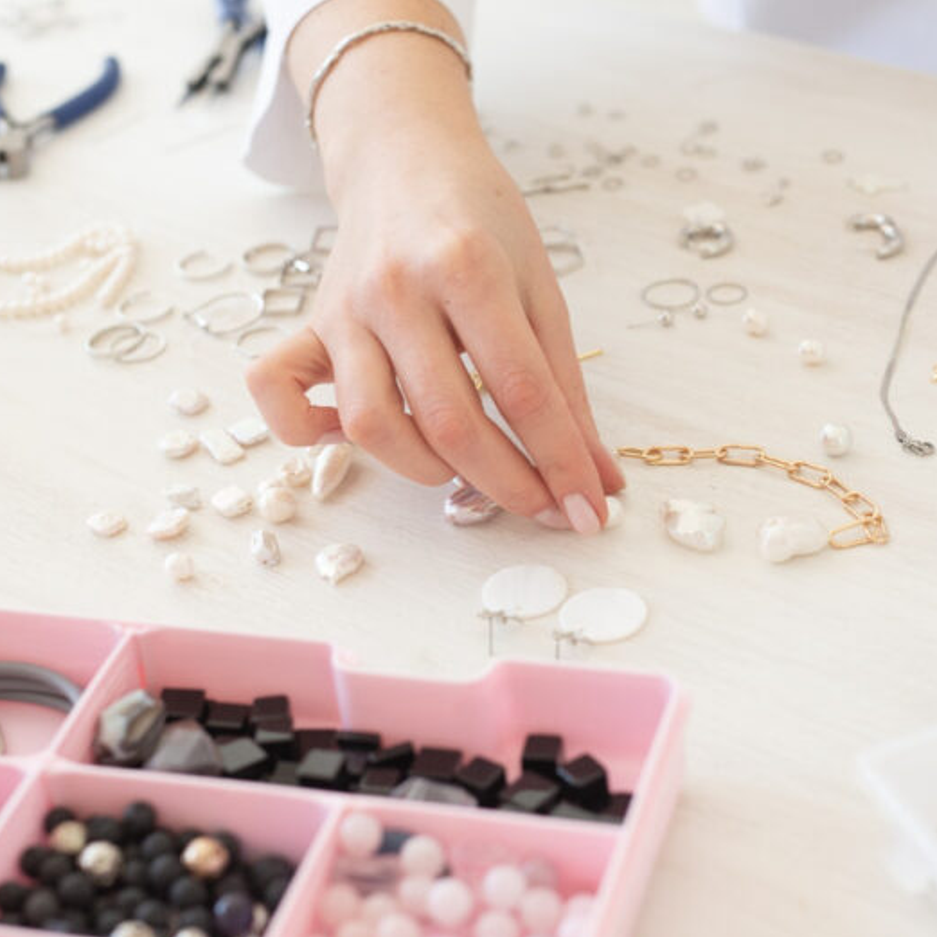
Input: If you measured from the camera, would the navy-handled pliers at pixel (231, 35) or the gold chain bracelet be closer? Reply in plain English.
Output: Pretty sure it's the gold chain bracelet.
